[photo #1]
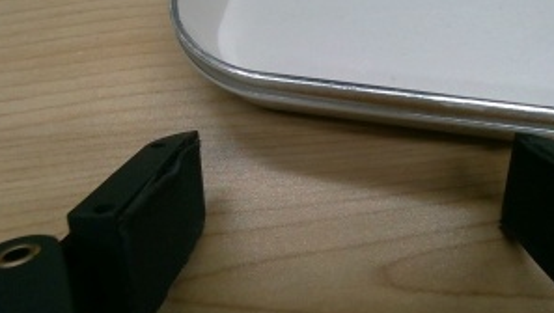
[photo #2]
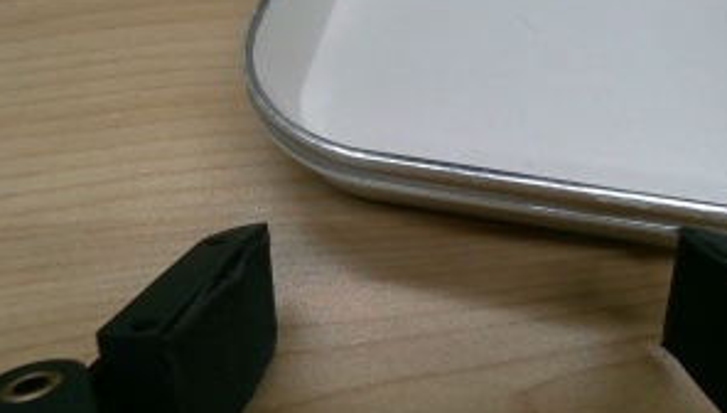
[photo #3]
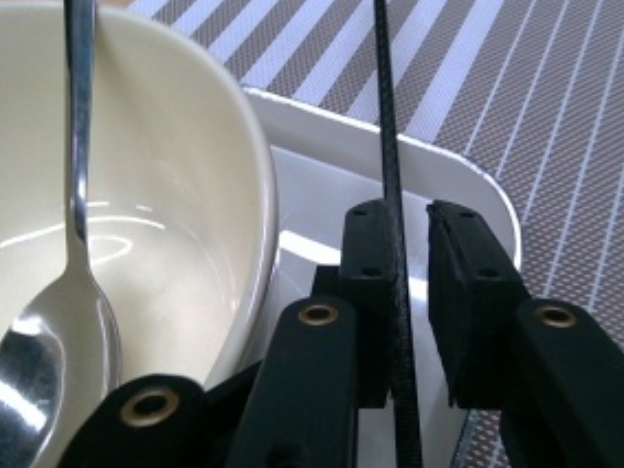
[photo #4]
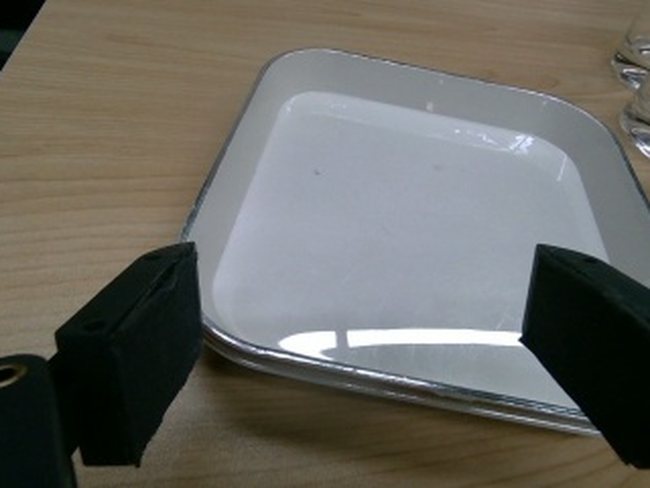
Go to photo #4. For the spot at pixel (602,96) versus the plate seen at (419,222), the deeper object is the spot at pixel (602,96).
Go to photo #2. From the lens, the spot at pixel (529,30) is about 140 mm away.
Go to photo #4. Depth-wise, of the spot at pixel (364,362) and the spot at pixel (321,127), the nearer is the spot at pixel (364,362).
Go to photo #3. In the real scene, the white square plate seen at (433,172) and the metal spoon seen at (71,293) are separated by 102 mm, point to point.
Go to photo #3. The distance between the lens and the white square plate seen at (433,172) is 144 mm.
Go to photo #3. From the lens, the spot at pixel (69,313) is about 115 mm away.
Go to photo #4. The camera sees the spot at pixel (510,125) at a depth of 210 mm.
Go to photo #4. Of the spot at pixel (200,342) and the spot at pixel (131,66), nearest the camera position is the spot at pixel (200,342).
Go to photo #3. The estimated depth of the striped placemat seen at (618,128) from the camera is 157 mm.
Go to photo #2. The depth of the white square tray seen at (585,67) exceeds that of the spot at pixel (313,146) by 30 mm.
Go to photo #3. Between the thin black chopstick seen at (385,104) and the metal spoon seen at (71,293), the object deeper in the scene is the thin black chopstick.
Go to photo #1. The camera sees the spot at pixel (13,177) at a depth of 119 mm.
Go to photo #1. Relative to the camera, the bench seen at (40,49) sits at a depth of 138 mm.
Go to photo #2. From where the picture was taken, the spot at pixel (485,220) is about 115 mm away.
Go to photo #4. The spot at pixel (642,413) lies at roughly 66 mm from the camera.
